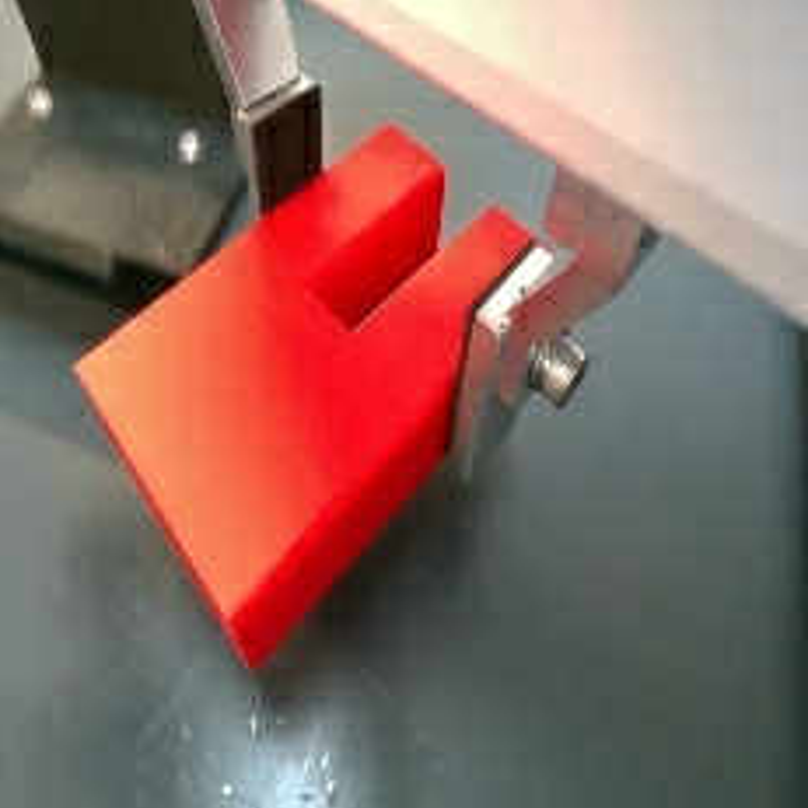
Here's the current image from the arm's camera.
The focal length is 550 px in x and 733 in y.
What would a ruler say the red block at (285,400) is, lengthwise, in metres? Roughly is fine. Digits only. 0.11
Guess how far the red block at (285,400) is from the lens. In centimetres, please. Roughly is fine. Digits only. 13
